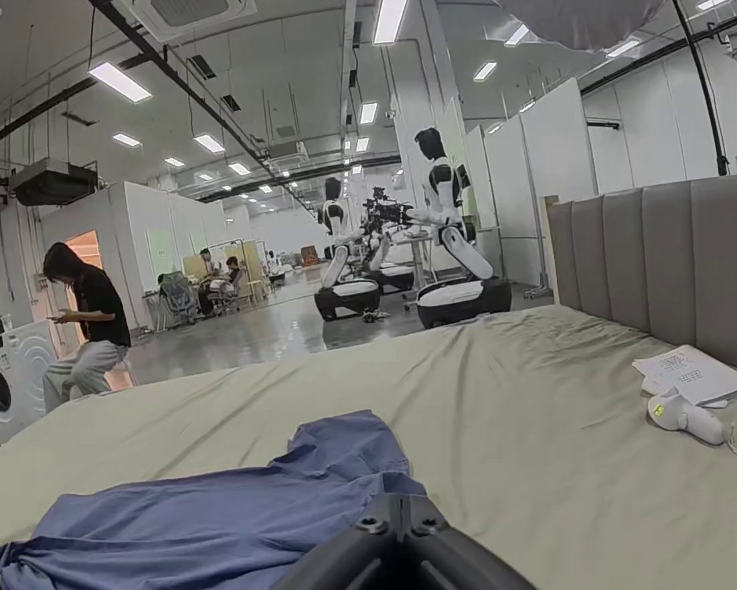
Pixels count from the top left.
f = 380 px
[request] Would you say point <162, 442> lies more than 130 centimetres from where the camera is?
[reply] Nope
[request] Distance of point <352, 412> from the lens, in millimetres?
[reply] Maybe 652 millimetres.
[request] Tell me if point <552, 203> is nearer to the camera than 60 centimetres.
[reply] Nope
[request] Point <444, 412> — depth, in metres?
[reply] It's 0.618 metres away.
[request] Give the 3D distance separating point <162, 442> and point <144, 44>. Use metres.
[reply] About 4.755 metres apart.
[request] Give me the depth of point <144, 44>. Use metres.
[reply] It's roughly 3.375 metres from the lens.
